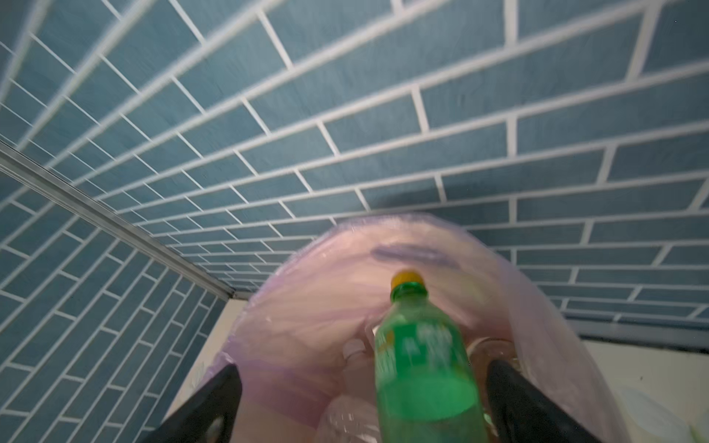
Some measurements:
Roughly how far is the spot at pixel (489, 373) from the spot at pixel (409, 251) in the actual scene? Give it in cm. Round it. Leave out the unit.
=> 15
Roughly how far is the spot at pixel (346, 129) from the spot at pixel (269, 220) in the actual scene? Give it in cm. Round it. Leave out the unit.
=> 23
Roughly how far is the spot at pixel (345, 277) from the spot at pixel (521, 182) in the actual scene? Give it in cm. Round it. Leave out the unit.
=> 19
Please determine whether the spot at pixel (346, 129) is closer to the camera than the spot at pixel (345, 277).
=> yes
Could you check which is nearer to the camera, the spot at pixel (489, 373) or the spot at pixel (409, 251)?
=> spot at pixel (489, 373)
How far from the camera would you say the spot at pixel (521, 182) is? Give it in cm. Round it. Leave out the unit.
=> 23
